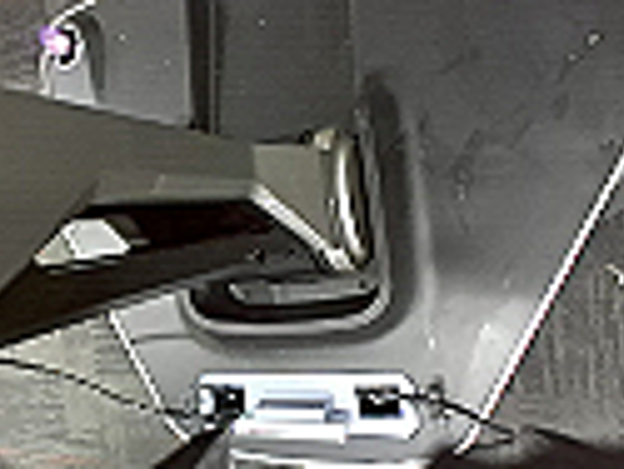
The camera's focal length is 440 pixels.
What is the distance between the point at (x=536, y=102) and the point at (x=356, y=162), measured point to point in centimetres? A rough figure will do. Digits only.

15

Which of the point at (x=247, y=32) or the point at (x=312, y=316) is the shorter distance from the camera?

point at (x=312, y=316)

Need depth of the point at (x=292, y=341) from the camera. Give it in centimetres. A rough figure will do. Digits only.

43

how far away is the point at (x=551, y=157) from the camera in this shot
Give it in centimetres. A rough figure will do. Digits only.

35

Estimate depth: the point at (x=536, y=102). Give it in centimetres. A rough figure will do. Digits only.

36

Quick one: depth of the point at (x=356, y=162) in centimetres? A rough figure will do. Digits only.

36

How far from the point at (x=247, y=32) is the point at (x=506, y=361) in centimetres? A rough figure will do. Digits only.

43

